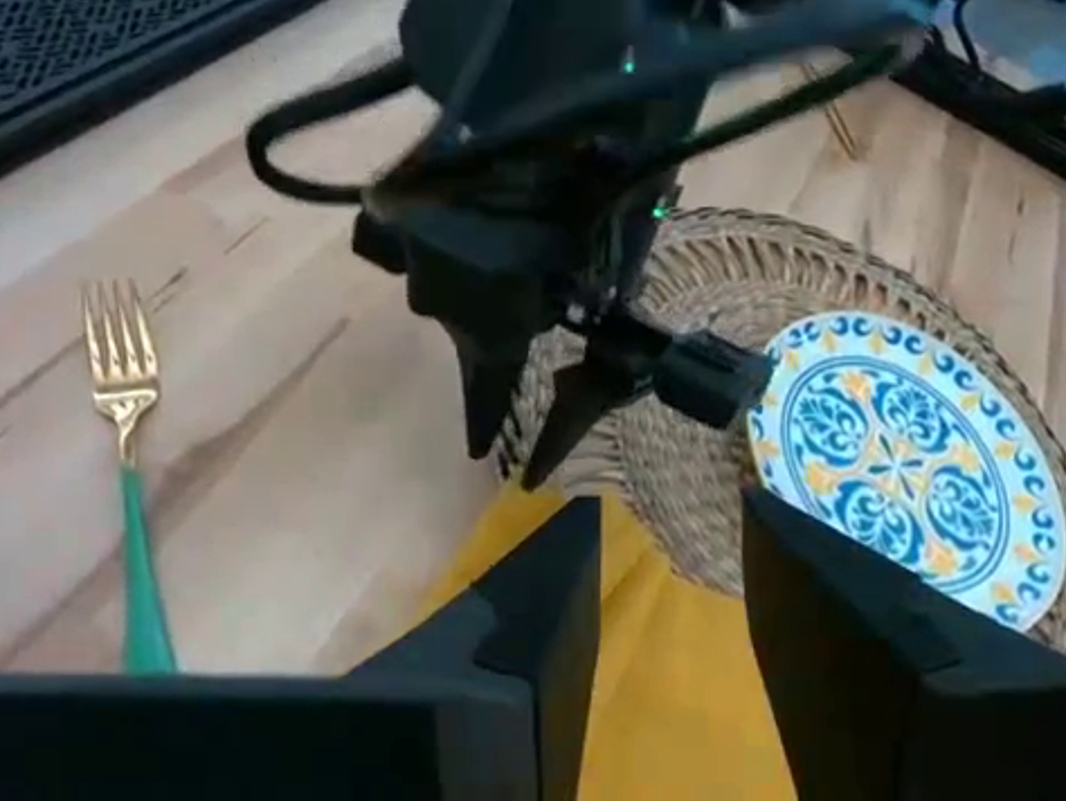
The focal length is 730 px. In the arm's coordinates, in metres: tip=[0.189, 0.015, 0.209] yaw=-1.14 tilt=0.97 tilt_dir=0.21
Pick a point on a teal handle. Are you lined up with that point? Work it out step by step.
Teal handle: at (142, 588)
Going straight down, the gripper lands at: (464, 751)
Error right in the image ~ -0.132 m
Error up in the image ~ 0.052 m
Image right, in the arm's axes = (cos(yaw), sin(yaw)) = (cos(-1.14), sin(-1.14)) = (0.418, -0.909)
Image up, in the arm's axes = (-sin(yaw), cos(yaw)) = (0.909, 0.418)
Move = error right * image right + error up * image up = -0.132 * (0.418, -0.909) + 0.052 * (0.909, 0.418) = (-0.008, 0.142) m
Goal = tip + move = (0.189, 0.015) + (-0.008, 0.142) = (0.181, 0.157) m
Distance to move = sqrt((-0.008)**2 + 0.142**2) = 0.142 m
Lined up (within 0.02 m)? 0.142 >= 0.02, so no
